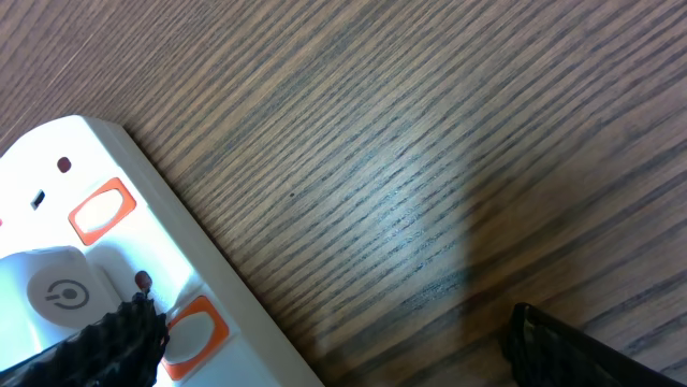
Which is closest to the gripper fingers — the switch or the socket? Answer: The switch
